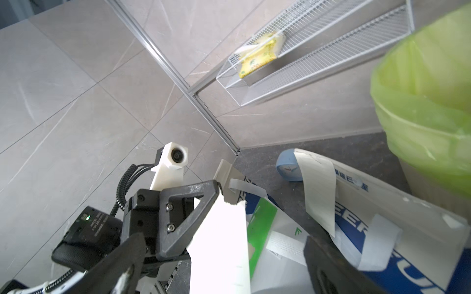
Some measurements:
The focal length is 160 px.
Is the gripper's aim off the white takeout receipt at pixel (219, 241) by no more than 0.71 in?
nope

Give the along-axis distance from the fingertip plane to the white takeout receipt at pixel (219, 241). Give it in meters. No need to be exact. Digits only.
0.03

